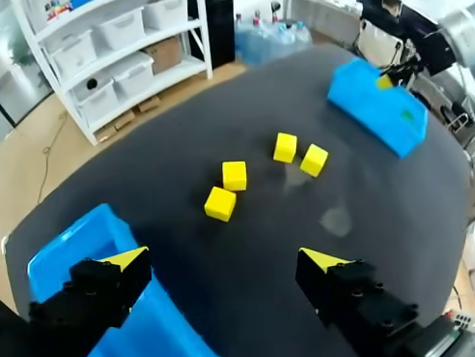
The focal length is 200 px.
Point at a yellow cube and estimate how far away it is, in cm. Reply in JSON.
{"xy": [220, 201], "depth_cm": 24.3}
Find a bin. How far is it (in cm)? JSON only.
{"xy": [392, 114], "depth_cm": 26.6}
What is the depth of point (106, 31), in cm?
82.8
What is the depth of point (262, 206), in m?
0.269
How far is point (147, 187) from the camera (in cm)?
29.1
